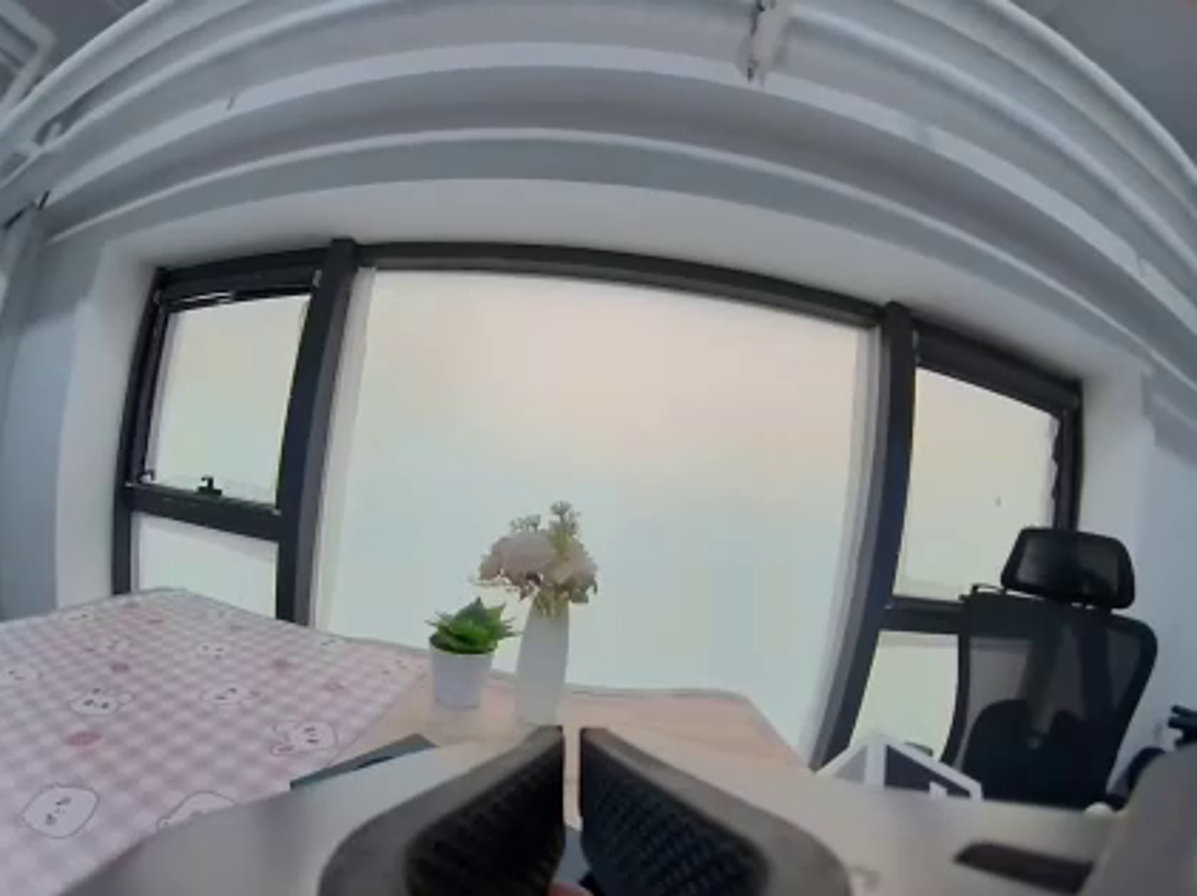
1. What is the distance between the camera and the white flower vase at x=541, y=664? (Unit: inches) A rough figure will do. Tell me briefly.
I'd estimate 25 in.
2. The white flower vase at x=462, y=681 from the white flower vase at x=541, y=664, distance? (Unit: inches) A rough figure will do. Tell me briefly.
It comes to 5 in.
